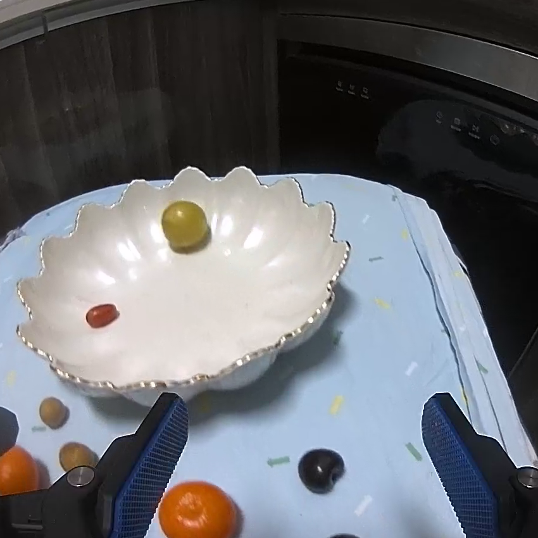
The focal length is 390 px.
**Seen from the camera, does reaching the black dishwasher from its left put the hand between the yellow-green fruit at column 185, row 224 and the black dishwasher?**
Yes.

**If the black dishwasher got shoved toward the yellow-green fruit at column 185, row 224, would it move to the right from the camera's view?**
No.

